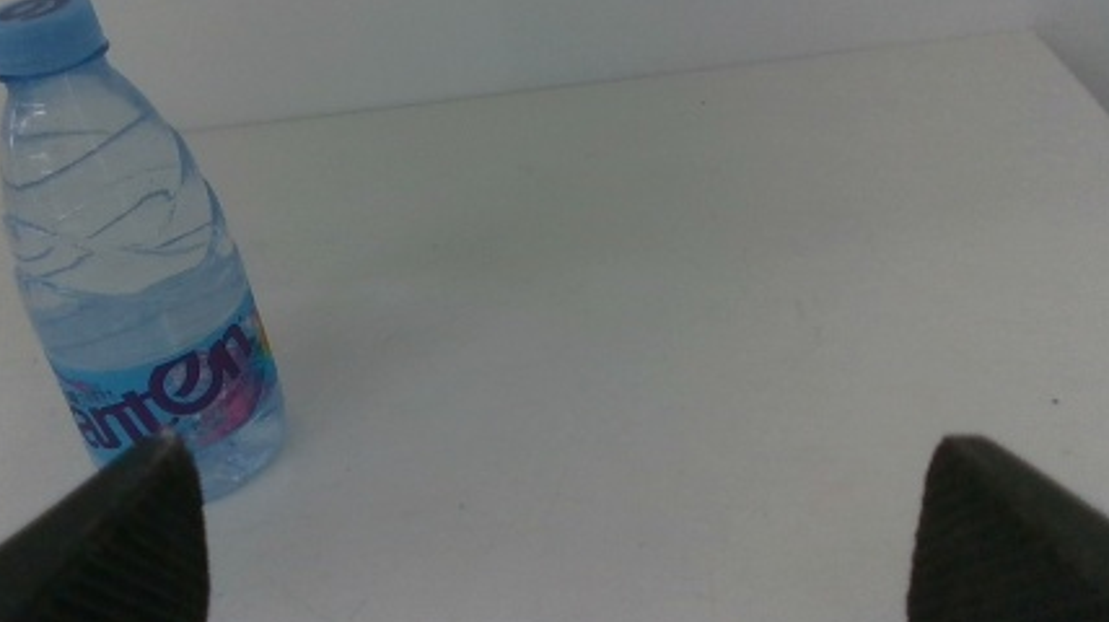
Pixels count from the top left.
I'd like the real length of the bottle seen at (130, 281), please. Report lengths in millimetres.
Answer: About 165 millimetres.
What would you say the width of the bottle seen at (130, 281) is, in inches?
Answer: About 2.5 inches, judging by the image.
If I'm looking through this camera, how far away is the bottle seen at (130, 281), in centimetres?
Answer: Close to 34.2 centimetres.
